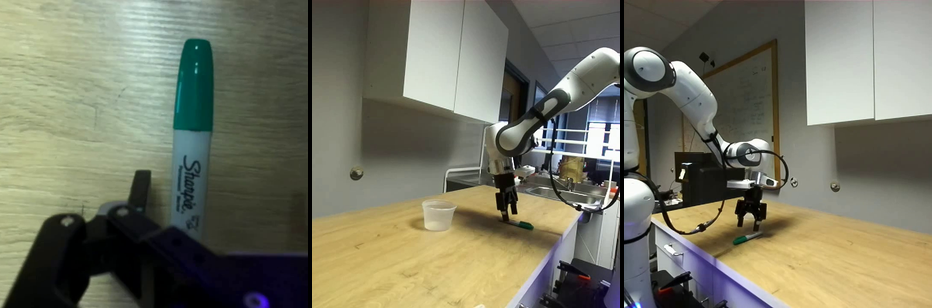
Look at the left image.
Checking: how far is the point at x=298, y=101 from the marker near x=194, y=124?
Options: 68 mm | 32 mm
68 mm

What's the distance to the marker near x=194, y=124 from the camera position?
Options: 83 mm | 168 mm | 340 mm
168 mm

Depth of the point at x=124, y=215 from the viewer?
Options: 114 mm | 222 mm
114 mm

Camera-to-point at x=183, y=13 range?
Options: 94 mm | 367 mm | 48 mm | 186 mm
186 mm

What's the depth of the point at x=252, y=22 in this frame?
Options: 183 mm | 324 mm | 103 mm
183 mm

